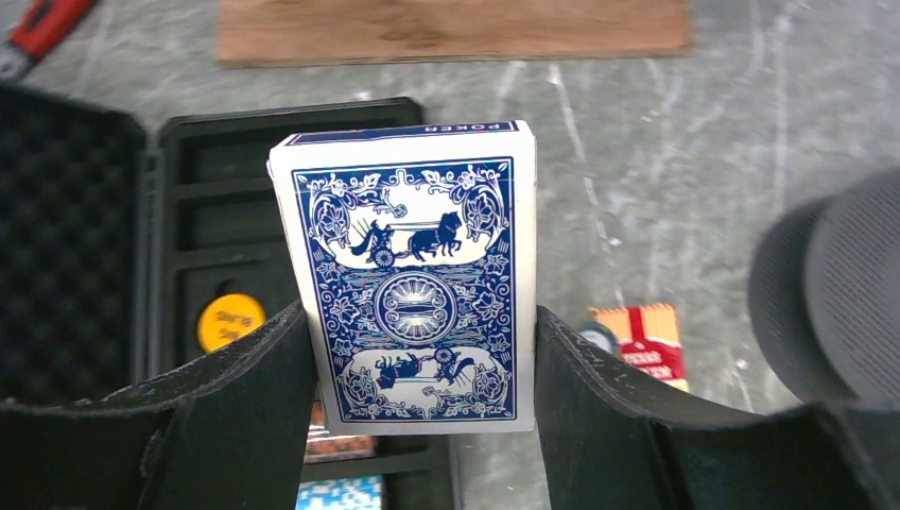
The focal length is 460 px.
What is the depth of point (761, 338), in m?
0.378
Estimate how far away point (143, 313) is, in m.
0.323
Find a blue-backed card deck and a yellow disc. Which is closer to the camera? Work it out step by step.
Blue-backed card deck: pixel (408, 199), depth ≈ 11.2 cm
Yellow disc: pixel (232, 316), depth ≈ 33.8 cm
Depths: 11.2 < 33.8
Closer to the camera: blue-backed card deck
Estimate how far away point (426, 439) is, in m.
0.316
